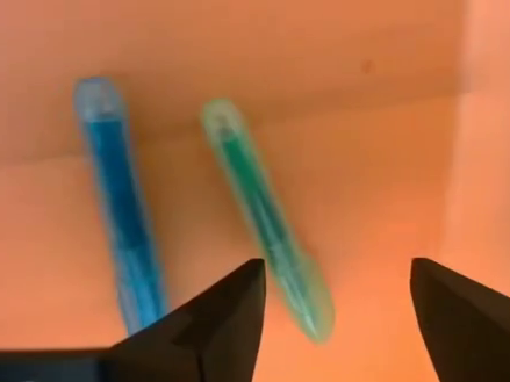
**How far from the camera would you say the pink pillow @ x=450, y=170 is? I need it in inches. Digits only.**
not visible

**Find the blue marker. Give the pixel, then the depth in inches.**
x=124, y=215, 4.1 in

